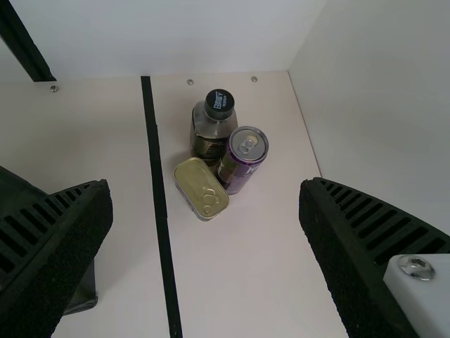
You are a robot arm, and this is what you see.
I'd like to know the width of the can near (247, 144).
52 mm
